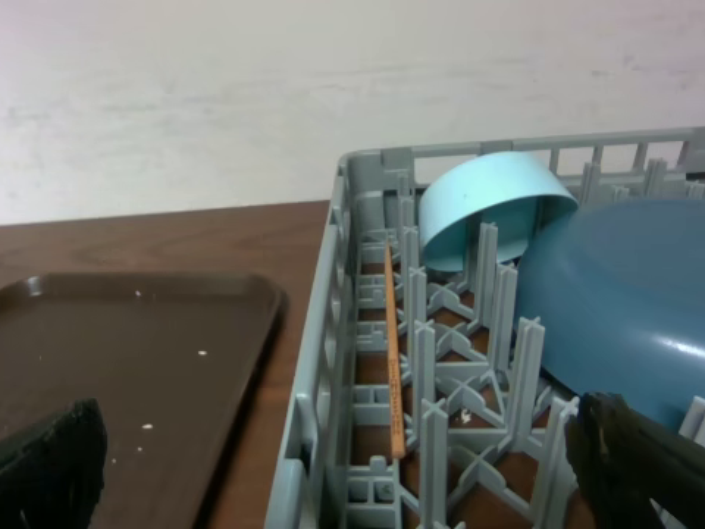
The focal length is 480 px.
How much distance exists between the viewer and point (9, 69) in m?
0.544

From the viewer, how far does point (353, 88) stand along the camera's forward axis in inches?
21.86

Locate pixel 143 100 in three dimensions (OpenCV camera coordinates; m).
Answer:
(-0.254, -0.198, 0.562)

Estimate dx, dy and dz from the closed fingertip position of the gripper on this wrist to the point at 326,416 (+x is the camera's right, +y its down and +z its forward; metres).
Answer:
(-0.007, 0.034, 0.121)

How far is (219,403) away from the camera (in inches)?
12.95

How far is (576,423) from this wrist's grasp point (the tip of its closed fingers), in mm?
47

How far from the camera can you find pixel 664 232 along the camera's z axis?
0.294 metres

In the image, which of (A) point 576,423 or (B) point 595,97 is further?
(B) point 595,97

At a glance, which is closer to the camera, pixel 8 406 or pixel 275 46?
pixel 8 406

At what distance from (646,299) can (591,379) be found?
0.049 metres

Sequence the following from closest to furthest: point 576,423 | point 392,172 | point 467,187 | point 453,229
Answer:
point 576,423, point 467,187, point 453,229, point 392,172

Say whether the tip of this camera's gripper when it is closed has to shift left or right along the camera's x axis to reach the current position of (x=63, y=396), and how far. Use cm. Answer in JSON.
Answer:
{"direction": "left", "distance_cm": 21.1}

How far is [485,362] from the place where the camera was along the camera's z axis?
32.2cm

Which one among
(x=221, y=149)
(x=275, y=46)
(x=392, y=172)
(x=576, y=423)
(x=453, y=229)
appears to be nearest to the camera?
(x=576, y=423)

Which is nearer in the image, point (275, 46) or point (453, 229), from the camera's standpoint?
point (453, 229)

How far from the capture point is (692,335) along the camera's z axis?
225 millimetres

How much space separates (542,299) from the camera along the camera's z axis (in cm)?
28.1

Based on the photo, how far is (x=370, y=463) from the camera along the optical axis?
261mm

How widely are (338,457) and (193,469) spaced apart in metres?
0.102

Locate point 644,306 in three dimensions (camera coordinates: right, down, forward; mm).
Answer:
(144, 21, 242)

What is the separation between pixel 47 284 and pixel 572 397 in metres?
0.488

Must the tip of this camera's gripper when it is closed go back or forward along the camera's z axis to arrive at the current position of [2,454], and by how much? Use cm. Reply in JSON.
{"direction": "back", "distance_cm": 2.7}

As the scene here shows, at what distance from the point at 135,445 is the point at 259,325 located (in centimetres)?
13.6

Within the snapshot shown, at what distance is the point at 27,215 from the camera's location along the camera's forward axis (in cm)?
64.1

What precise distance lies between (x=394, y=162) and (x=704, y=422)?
1.111 ft

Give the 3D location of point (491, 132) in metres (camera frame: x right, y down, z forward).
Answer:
(0.166, -0.158, 0.580)

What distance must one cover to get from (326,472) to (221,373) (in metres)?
0.168
